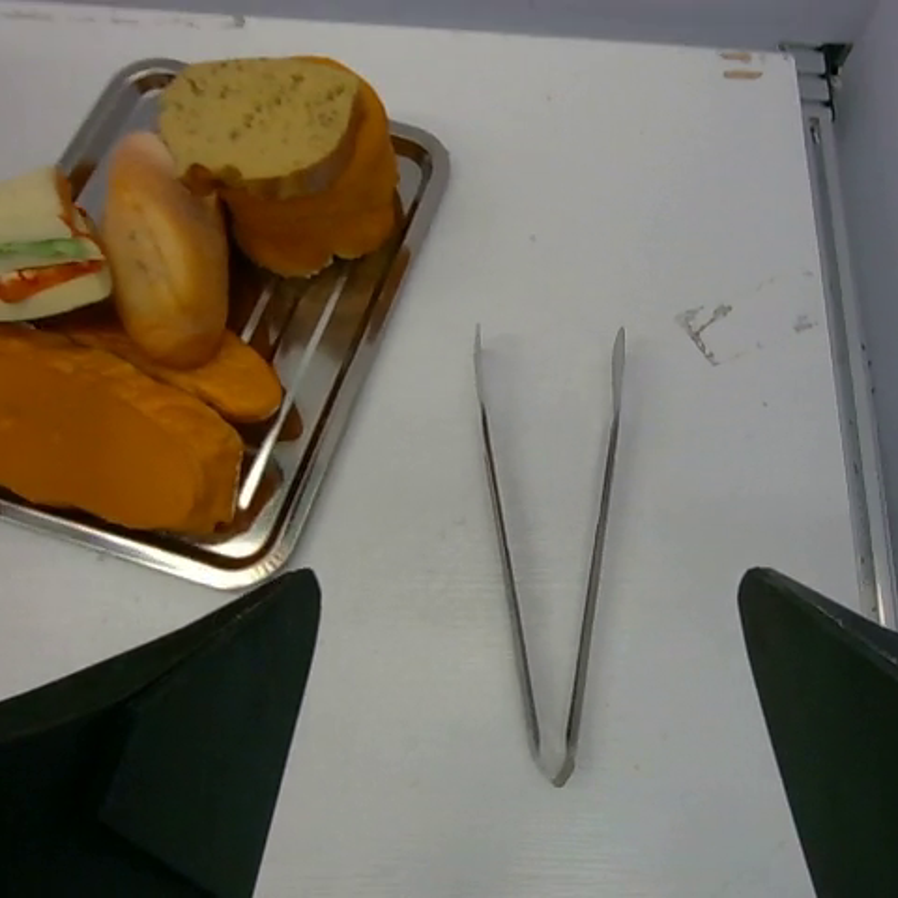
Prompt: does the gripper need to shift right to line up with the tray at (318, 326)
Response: no

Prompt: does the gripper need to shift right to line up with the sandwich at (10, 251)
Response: no

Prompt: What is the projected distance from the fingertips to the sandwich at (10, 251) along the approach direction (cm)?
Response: Close to 21.8 centimeters.

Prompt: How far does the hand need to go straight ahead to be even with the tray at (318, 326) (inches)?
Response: 11.7 inches from the fingertips.

